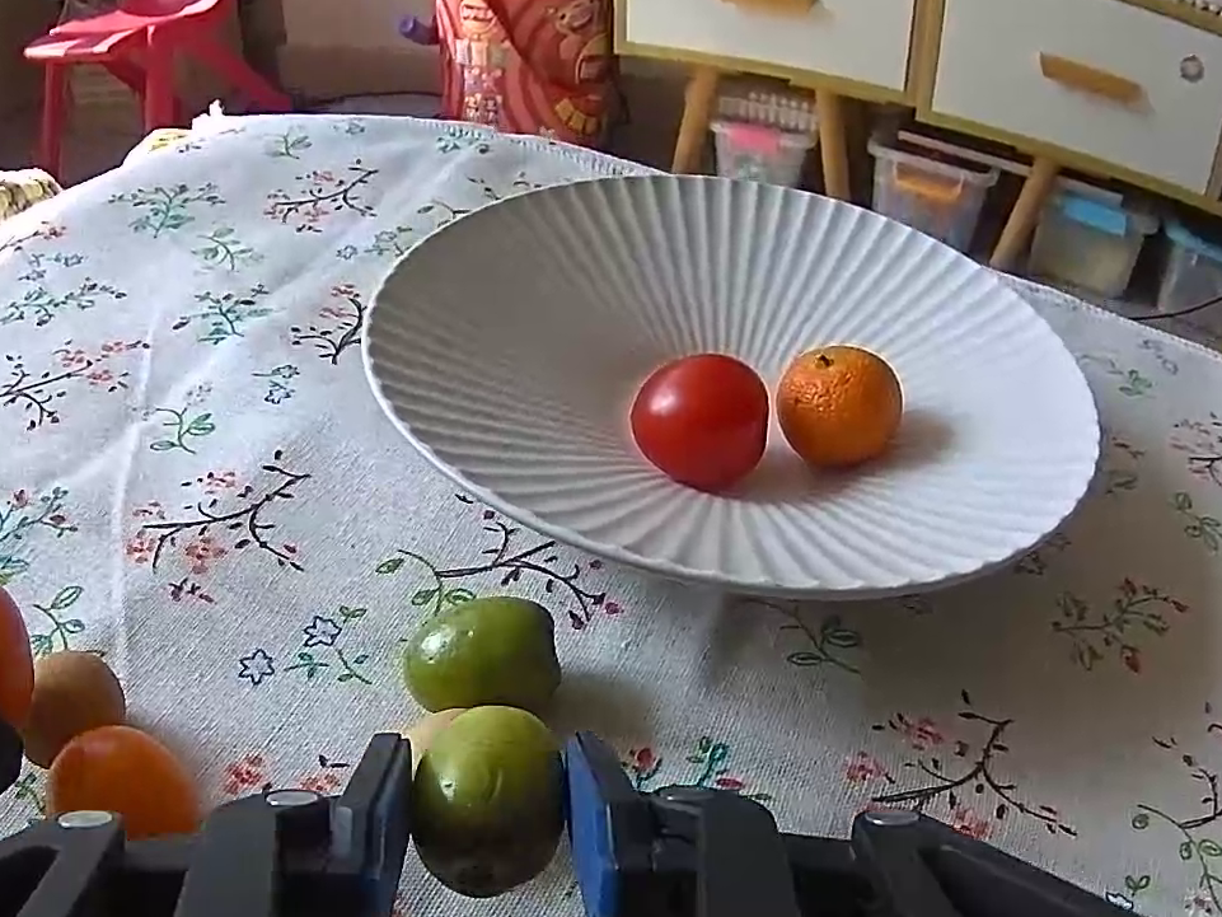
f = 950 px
- Seen from the wrist camera, is moving the white ribbed bowl located at [518, 333] toward the pale yellowish round fruit located at [80, 695] a move to the right or to the left?
= left
- The white ribbed bowl located at [518, 333] is the target. Does the oval green fruit located at [490, 649] need to go farther from the camera or closer to it to reach it? Answer with one word.
= farther
- The small mandarin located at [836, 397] stays where it is. Does the oval green fruit located at [490, 649] need to be moved left or right to reach it?
= right
- how far and which way, in camera directions (left/right, up/down, forward/back), is the red tomato located at [701, 413] from the oval green fruit located at [490, 649]? In meters, please. No need to be exact. Use signs: + is right and down and forward.
= [0.05, -0.05, 0.04]
- To drag the oval green fruit located at [490, 649] across to the small mandarin, does it go up or down in the image?
= up
- Is the width of the red tomato located at [701, 413] too great for fingers that open to 0.019 m?
= yes
- In the frame, which way do you look from the oval green fruit located at [490, 649] to find the white ribbed bowl located at [518, 333]: down or up?
= up
